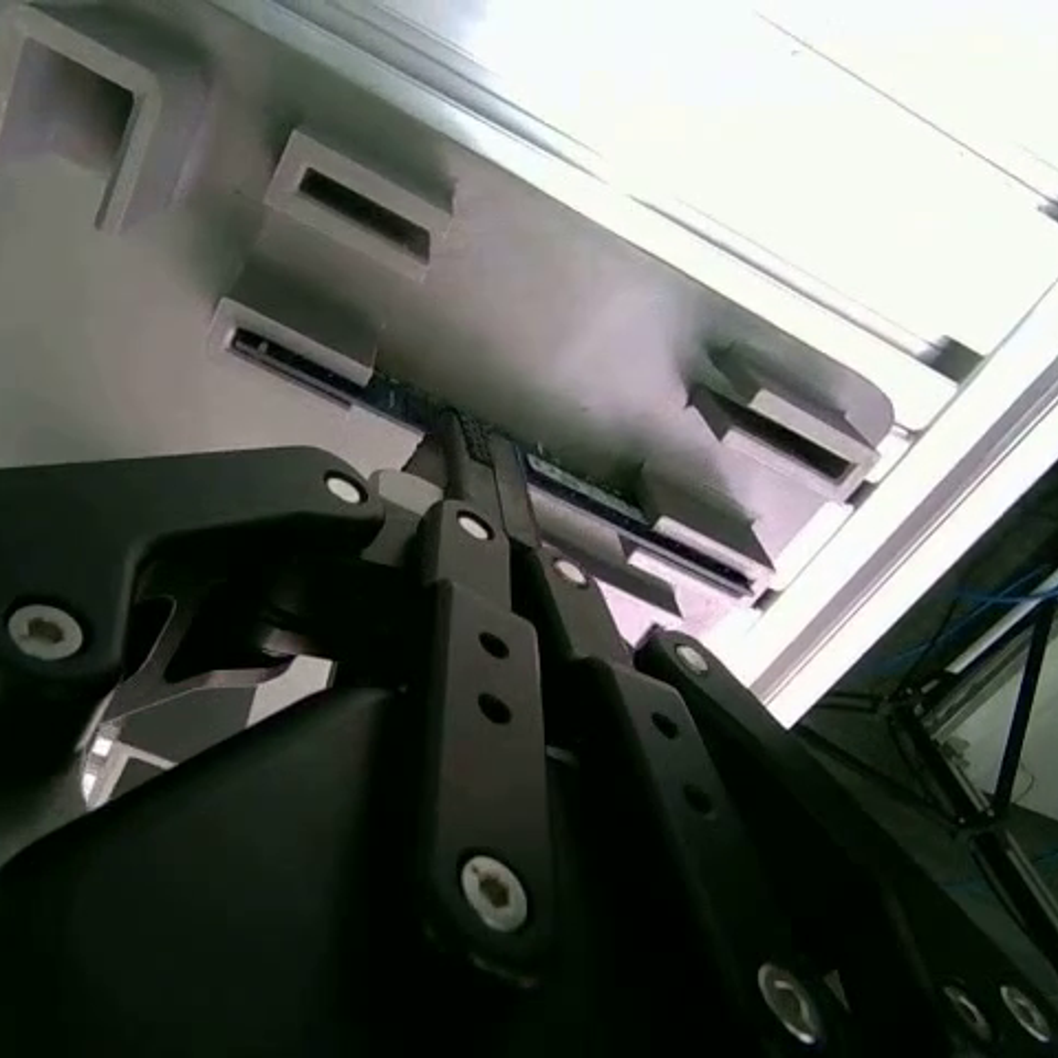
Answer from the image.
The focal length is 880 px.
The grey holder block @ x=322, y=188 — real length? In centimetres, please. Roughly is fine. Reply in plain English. It's about 4 cm long.
